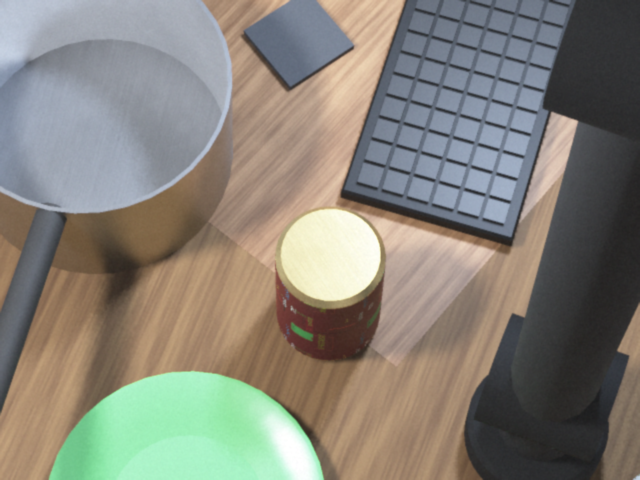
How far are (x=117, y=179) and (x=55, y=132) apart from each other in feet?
0.200

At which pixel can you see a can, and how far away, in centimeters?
(329, 282), 130.4 centimeters

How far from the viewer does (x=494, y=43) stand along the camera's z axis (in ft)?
4.860

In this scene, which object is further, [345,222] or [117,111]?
[117,111]

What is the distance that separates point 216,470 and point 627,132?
0.671m

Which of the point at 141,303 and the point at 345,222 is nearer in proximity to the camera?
the point at 345,222

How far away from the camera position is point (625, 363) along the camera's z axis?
1256 mm

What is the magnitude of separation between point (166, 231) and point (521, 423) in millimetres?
297

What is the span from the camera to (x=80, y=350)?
1400 millimetres

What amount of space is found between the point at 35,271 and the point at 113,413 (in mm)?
131

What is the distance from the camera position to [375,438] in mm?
1377

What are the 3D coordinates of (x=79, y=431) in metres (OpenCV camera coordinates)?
(-0.165, 0.132, 1.355)

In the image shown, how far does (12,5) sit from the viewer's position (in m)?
1.411

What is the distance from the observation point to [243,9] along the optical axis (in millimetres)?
1510

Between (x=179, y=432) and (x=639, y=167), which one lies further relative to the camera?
(x=179, y=432)

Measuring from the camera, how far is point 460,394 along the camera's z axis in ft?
4.560

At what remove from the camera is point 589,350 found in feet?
3.528

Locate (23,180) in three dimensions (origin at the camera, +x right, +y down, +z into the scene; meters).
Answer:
(-0.218, -0.044, 1.447)
